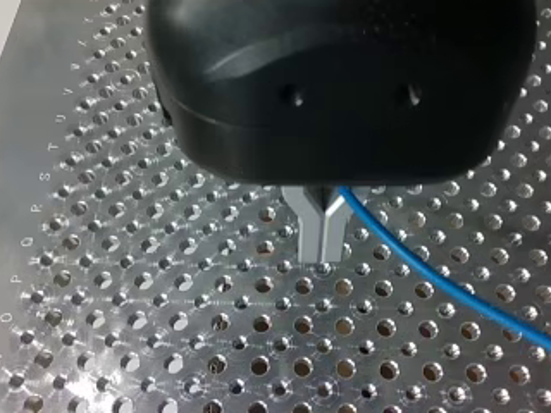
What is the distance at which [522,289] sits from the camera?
0.851ft

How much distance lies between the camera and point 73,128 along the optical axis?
30.7 centimetres

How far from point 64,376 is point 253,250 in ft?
0.35

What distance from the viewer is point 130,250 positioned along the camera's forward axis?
0.27m

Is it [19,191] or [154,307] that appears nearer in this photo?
[154,307]

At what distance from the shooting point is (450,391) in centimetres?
23.7

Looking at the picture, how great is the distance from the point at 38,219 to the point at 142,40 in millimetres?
134

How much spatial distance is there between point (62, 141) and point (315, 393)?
0.20m

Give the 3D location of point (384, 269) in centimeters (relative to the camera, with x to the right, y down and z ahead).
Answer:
(5.6, 3.2, 26.4)

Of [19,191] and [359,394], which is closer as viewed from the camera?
[359,394]

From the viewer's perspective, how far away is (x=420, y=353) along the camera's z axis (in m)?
0.24

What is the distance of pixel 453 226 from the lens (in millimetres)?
278

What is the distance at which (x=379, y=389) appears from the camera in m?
0.24

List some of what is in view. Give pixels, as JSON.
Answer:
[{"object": "blue cable", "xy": [445, 288]}]

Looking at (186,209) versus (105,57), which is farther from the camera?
(105,57)

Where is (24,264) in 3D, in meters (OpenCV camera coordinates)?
(-0.127, 0.029, 0.267)

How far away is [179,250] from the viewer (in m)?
0.27
